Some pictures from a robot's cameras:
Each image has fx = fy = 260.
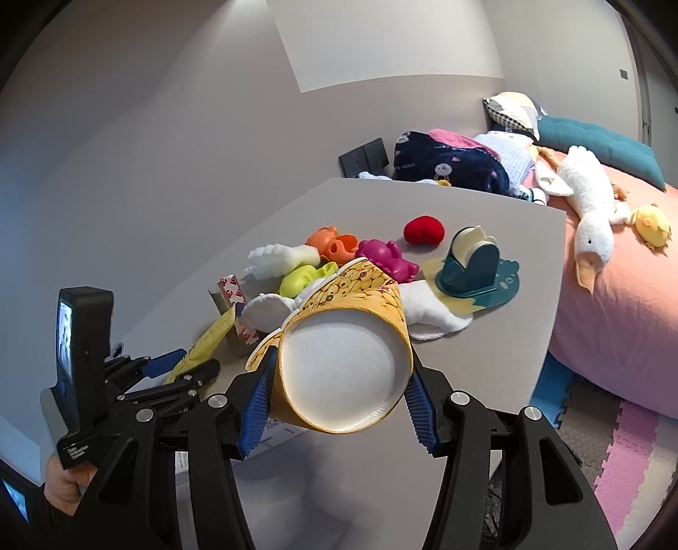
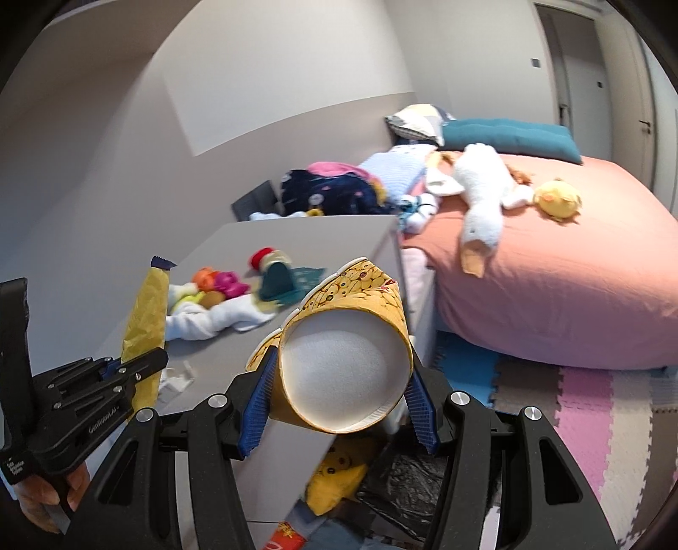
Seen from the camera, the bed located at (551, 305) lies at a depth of 0.613 m.
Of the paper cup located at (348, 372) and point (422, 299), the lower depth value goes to the paper cup located at (348, 372).
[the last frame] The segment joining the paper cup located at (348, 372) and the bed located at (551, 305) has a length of 0.843 m.
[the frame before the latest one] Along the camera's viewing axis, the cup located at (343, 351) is 0.093 m out.
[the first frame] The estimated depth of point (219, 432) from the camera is 0.061 m.
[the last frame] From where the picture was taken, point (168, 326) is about 0.290 m away.
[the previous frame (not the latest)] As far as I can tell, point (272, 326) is 0.223 m from the camera.
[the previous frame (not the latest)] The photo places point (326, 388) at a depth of 0.091 m.
